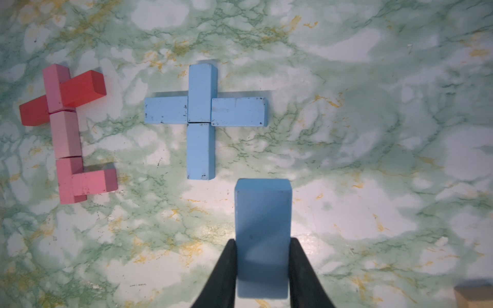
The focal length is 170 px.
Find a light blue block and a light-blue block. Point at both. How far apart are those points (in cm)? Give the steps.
Light blue block: at (165, 110), depth ≈ 20.2 cm
Light-blue block: at (262, 196), depth ≈ 8.0 cm
Difference in the image plane ≈ 12.7 cm
Depth difference = 20.2 - 8.0 = 12.2 cm
Straight-line distance = √(difference in the image plane² + depth difference²) = √(12.7² + 12.2²) = 17.6 cm
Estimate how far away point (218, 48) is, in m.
0.202
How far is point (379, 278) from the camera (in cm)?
16.9
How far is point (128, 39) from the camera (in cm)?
22.9
